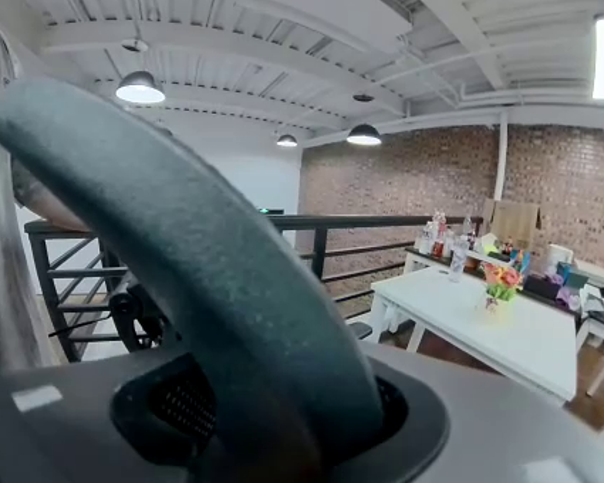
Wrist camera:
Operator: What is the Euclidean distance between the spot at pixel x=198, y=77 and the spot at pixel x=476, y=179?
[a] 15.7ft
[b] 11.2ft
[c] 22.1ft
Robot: a
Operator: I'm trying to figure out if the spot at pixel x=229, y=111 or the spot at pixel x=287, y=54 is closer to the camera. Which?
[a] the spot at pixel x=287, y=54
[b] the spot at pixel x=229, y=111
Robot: a
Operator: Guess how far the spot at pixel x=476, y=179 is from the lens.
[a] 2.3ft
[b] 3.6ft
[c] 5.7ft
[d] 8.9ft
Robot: d
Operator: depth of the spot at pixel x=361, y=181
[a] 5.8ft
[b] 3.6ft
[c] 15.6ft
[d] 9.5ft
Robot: c
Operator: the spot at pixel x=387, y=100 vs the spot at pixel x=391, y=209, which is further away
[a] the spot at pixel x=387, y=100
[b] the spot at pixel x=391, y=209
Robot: b
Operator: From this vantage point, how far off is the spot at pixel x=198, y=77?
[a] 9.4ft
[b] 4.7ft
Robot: a
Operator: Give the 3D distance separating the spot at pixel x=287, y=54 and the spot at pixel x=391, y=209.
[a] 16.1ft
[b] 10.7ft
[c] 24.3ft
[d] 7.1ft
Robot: b
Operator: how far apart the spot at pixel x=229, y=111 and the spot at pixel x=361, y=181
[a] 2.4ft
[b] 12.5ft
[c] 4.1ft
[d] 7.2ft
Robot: b
